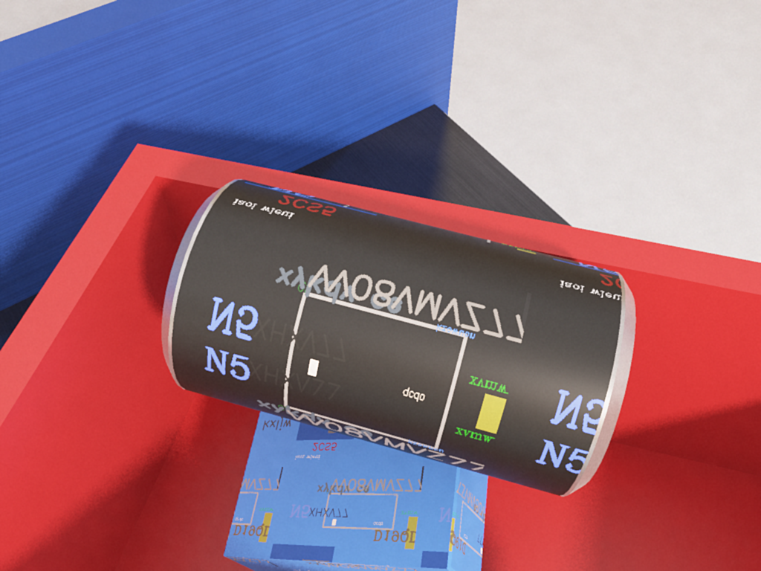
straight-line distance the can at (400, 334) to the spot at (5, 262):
9.8 inches
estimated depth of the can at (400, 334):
7.3 inches
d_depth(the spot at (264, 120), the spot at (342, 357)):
7.8 inches
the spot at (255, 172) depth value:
10.2 inches
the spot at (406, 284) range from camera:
7.5 inches
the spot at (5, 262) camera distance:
13.9 inches
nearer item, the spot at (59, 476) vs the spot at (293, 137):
the spot at (59, 476)
